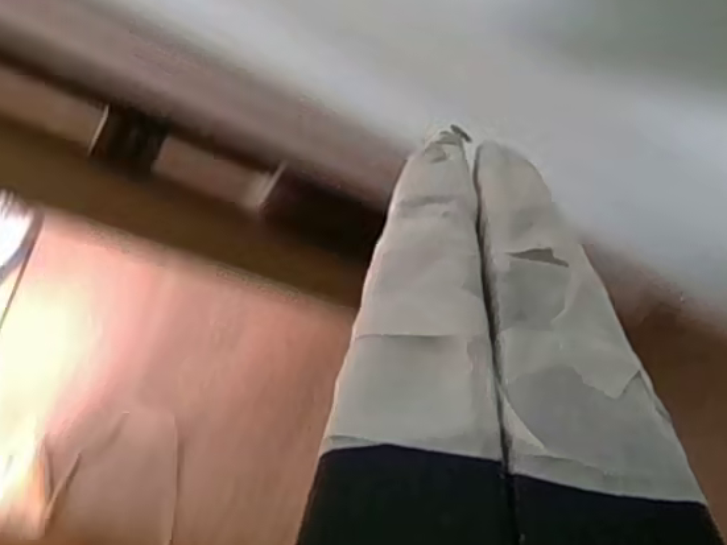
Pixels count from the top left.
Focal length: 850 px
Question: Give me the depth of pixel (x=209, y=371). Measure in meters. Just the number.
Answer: 1.61

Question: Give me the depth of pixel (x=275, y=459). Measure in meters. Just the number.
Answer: 1.38

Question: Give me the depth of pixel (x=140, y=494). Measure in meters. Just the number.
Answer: 1.64

